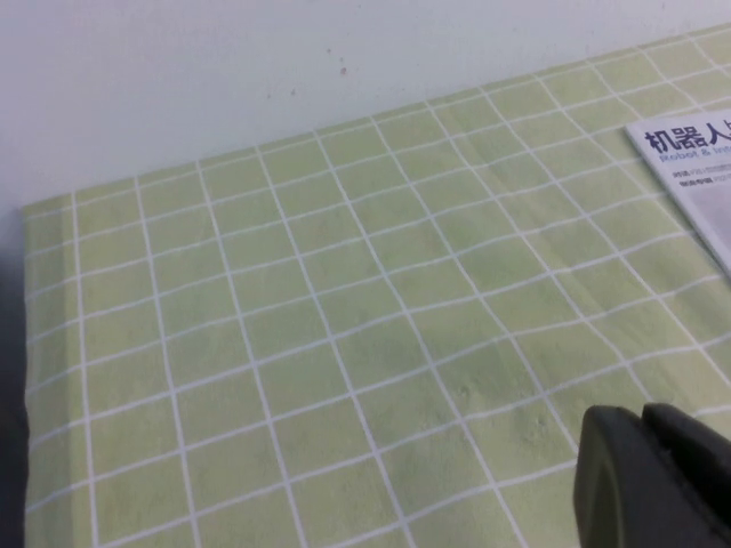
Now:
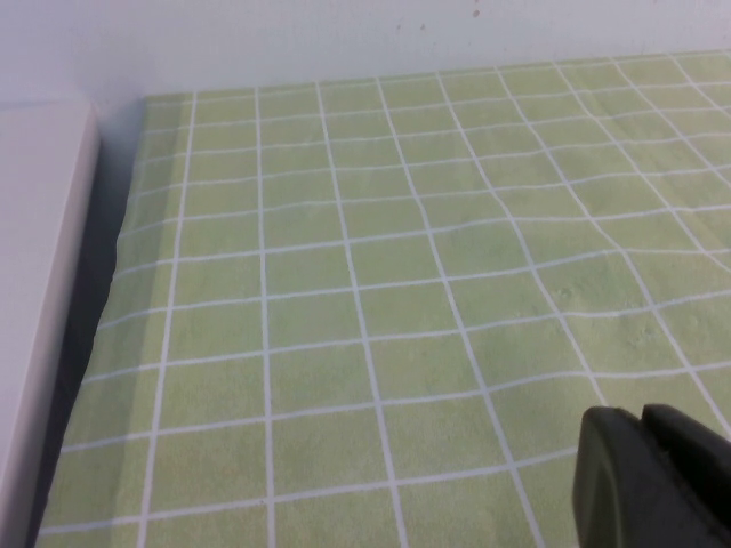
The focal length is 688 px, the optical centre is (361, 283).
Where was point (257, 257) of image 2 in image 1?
[168, 399]
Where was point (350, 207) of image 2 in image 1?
[251, 319]
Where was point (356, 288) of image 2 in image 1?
[270, 420]
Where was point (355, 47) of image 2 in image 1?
[230, 122]
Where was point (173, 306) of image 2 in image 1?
[93, 477]
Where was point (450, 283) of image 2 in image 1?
[358, 397]
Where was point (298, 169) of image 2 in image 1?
[194, 278]
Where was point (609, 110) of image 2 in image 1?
[484, 155]
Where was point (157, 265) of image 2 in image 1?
[69, 428]
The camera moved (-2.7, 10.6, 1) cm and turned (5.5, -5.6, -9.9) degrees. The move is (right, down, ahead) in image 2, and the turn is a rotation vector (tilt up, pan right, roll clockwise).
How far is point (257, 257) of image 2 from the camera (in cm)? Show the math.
Same point in image 1: (168, 399)
Lens distortion: small
With the camera's turn undone = (168, 399) rotated by (-5.5, 5.6, 9.9) degrees = (213, 435)
Parallax in y = 435 - 257 = 178 px
Pixels from centre = 435 - 283 = 152 px
Depth = (focal length × move down - pixels from centre × move ahead) / parallax = (688 × 10.6 - 152 × 1) / 178 = (7292.8 - 152) / 178 = 7140.8 / 178 = 40.1 cm
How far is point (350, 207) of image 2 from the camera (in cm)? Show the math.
Same point in image 1: (251, 319)
Lens distortion: small
With the camera's turn undone = (251, 319) rotated by (-5.5, 5.6, 9.9) degrees = (308, 371)
Parallax in y = 371 - 207 = 164 px
Pixels from centre = 371 - 283 = 88 px
Depth = (focal length × move down - pixels from centre × move ahead) / parallax = (688 × 10.6 - 88 × 1) / 164 = (7292.8 - 88) / 164 = 7204.8 / 164 = 43.9 cm
